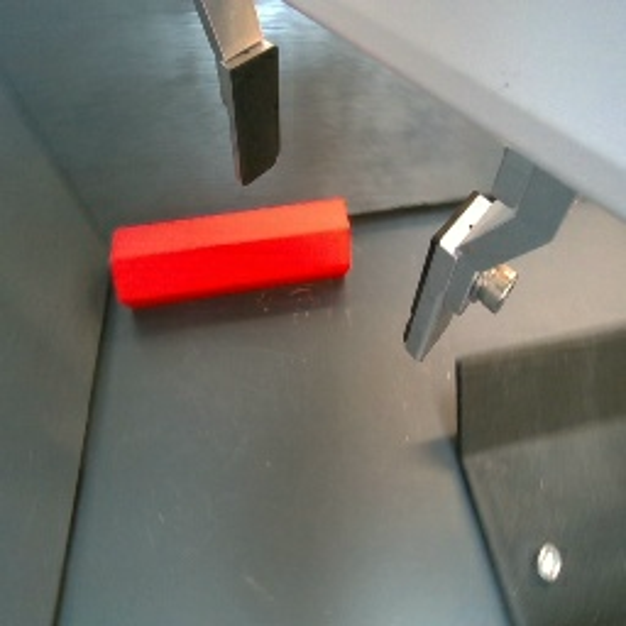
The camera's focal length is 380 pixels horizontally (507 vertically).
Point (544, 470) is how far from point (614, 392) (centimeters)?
5.6 centimeters
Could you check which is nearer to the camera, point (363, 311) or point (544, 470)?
point (544, 470)
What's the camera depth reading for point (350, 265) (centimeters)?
27.9 centimeters
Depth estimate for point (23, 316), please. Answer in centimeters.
20.6 centimeters
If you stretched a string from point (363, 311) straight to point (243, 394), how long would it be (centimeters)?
9.0 centimeters
